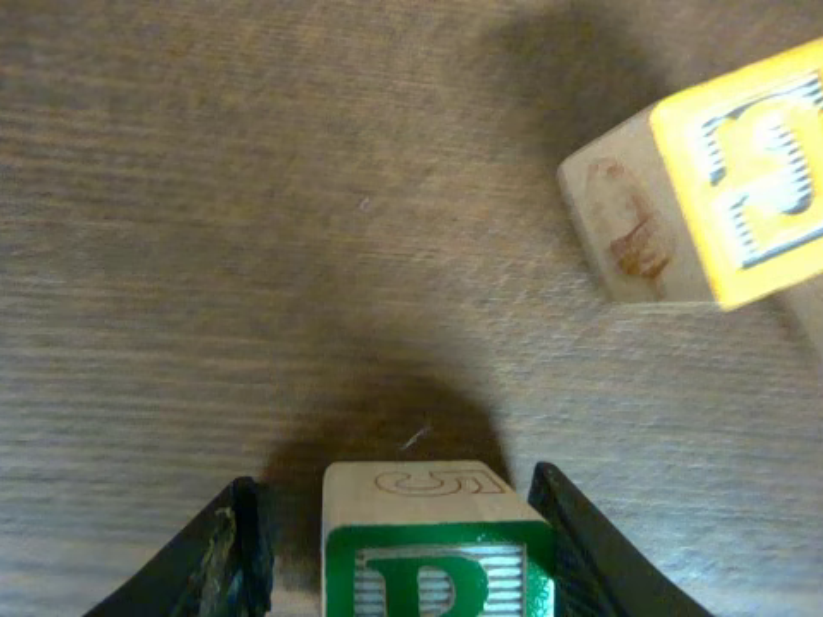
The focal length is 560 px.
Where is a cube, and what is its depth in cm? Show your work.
Location: (731, 191)
Edge pixels: (692, 89), (770, 292)
Size in pixels = √((770 - 692)² + (292 - 89)²) = 217 px
Physical size ≈ 3.0 cm
Distance = focal length × physical size / size in pixels = 560 × 3.0 / 217 = 7.7 cm
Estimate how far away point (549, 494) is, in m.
0.08
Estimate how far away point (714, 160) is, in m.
0.08
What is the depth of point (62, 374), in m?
0.10
